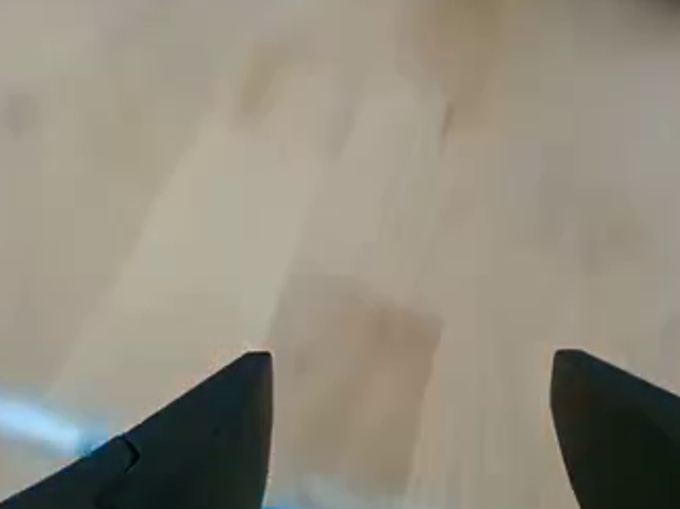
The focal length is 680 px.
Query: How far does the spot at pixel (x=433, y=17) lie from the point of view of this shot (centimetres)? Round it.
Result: about 32 cm
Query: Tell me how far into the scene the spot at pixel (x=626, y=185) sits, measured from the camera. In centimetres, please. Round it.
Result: about 28 cm
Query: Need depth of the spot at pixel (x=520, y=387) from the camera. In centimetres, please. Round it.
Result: about 21 cm
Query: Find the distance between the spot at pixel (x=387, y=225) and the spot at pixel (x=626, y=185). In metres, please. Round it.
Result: about 0.12 m
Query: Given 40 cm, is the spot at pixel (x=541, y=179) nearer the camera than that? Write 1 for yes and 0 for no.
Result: 1
